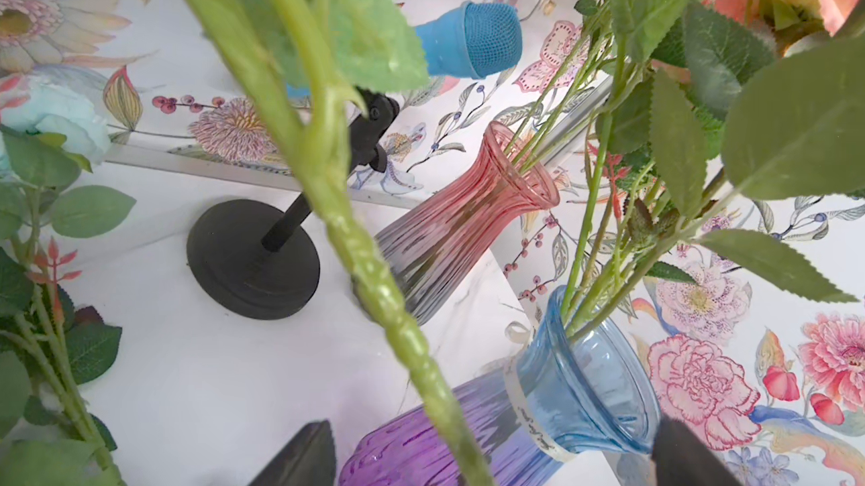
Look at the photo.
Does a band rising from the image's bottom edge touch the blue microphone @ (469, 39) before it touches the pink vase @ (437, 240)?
No
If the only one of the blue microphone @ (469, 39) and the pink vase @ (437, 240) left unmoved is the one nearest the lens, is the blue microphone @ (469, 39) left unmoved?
Yes
